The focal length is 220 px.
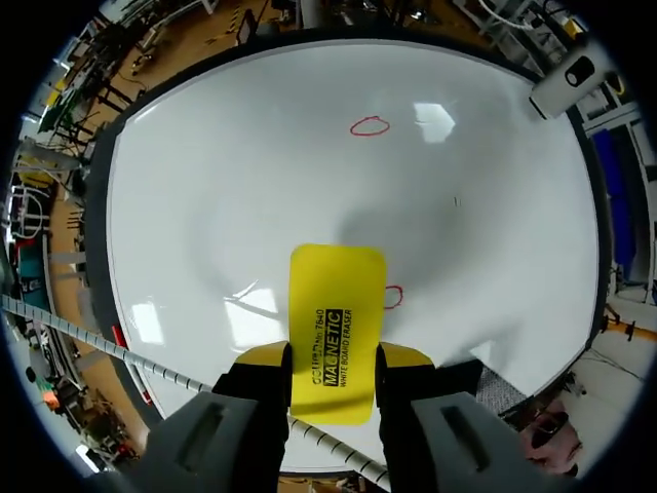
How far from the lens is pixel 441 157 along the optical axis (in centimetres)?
18.2

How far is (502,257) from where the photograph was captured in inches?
7.25

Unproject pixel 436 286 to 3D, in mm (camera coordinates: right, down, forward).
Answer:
(96, 32, 185)

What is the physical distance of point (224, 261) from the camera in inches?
7.28

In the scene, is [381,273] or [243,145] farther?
[243,145]

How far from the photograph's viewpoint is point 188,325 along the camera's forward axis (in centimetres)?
18.6

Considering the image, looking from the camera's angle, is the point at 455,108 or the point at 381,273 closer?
the point at 381,273

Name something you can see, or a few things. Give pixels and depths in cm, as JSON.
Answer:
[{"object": "eraser", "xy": [336, 325], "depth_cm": 9.6}]

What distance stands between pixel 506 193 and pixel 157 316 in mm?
432

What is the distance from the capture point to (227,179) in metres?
0.184

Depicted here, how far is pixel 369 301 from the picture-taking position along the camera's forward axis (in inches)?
3.89

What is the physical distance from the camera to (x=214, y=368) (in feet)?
0.615

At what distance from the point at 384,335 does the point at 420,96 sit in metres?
0.254

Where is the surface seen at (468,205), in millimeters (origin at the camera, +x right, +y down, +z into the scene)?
(135, -46, 183)

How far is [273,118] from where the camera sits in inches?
7.16

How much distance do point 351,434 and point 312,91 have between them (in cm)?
38.8

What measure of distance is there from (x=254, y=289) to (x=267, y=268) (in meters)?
0.023
